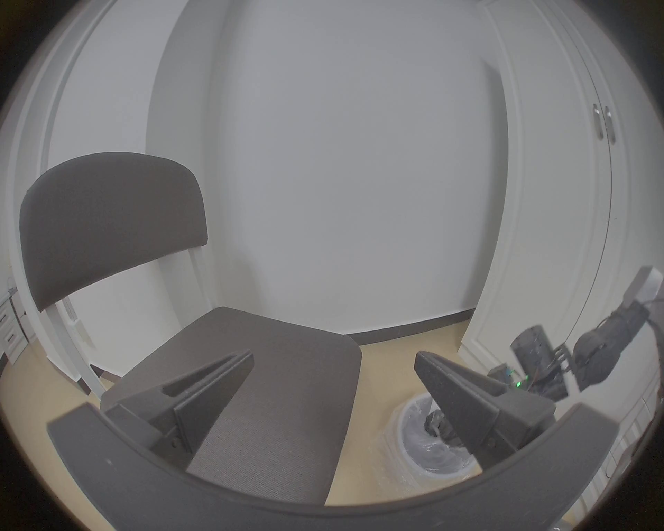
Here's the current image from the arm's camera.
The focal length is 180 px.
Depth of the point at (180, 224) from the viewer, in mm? 297mm.
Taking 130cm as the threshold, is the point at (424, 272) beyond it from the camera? No.
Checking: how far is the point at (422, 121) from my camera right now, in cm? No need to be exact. 52cm.
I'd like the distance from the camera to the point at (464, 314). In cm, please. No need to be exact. 96cm.
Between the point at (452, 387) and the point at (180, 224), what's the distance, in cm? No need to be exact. 46cm.
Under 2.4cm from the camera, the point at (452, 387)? No.
